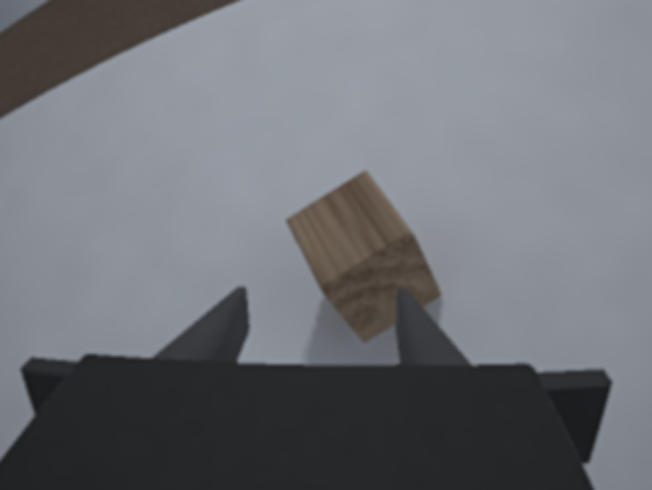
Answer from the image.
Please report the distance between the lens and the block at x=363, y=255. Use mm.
188 mm

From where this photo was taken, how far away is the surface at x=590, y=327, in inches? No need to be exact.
7 in

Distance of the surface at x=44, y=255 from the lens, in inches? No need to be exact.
14 in

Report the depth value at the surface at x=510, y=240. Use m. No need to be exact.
0.22 m

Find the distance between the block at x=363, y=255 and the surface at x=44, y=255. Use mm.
273 mm

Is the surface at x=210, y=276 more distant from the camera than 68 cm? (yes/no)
no

